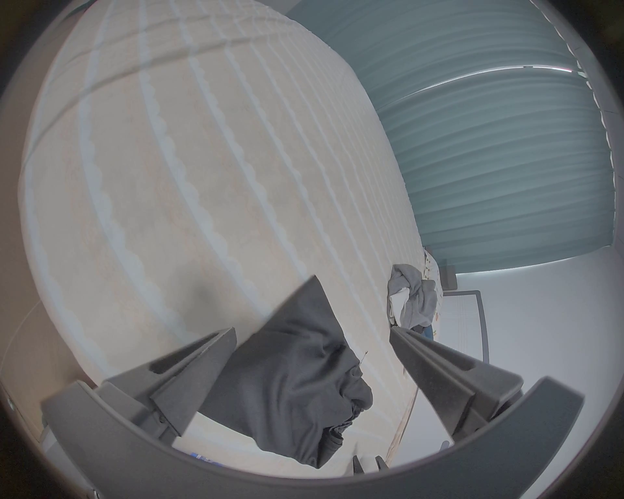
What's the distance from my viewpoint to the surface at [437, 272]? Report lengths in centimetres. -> Looks like 106.4 centimetres.
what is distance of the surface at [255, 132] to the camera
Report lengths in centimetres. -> That's 19.9 centimetres.
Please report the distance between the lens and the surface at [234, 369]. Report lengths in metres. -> 0.130 metres, roughly.
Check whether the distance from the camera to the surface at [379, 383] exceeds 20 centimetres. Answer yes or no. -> Yes.
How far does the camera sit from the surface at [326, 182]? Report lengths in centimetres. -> Around 30.3 centimetres.
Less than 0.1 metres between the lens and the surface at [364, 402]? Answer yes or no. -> No.
